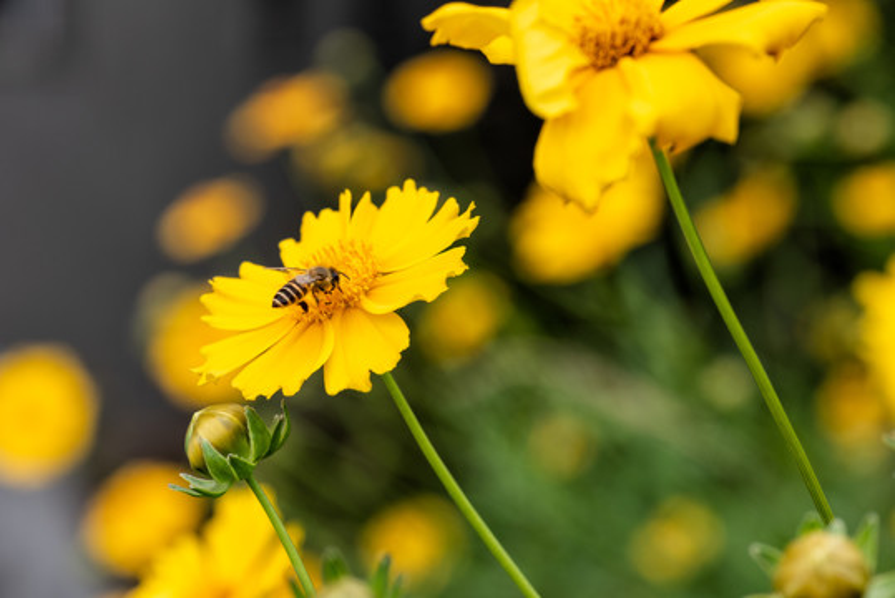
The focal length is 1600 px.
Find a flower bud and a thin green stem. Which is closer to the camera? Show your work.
Flower bud: pixel (216, 432), depth ≈ 23.0 cm
Thin green stem: pixel (743, 336), depth ≈ 20.9 cm
Comparison: 20.9 < 23.0
Closer to the camera: thin green stem
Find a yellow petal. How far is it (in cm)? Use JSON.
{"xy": [590, 142], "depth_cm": 22.3}
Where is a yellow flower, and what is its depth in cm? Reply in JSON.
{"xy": [342, 294], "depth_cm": 25.9}
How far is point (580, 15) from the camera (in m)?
0.240
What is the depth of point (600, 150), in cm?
22.2
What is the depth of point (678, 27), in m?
0.239
